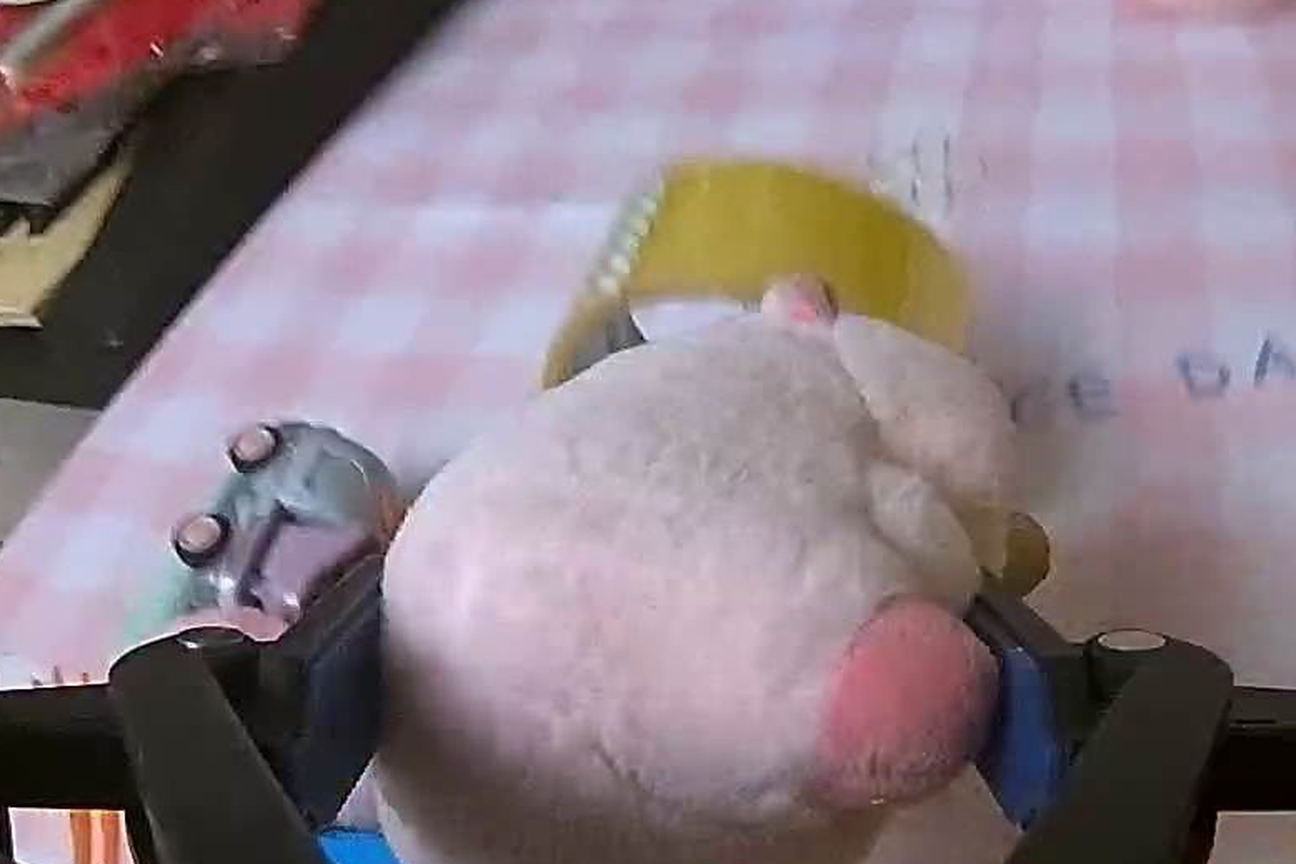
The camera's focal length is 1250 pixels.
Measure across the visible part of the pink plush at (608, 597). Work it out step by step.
Physical size ≈ 5.5 cm
Edges: (385, 586), (958, 616)
Size in pixels = √((958 - 385)² + (616 - 586)²) = 574 px
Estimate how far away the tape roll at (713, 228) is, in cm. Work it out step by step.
Physical size ≈ 7.6 cm
Edges: (590, 276), (945, 246)
Size in pixels = √((945 - 590)² + (276 - 246)²) = 356 px
Depth = focal length · physical size / size in pixels = 1250 · 7.6 / 356 = 26.7 cm
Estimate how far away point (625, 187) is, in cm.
42.1
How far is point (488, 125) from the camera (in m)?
0.476
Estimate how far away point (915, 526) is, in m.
0.116
